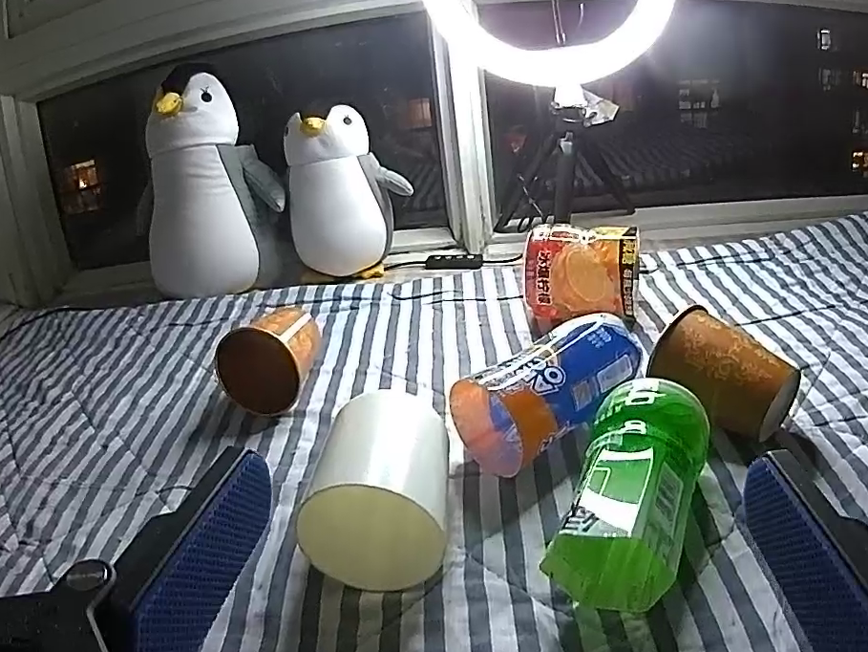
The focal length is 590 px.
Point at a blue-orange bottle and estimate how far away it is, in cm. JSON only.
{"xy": [551, 387], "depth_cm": 35.3}
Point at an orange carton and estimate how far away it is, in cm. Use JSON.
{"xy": [584, 272], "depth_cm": 50.6}
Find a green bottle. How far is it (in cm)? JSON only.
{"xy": [632, 497], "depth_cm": 24.8}
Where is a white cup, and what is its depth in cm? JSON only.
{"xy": [376, 488], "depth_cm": 25.4}
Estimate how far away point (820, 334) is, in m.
0.466
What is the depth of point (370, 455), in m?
0.276
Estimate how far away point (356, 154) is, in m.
0.668
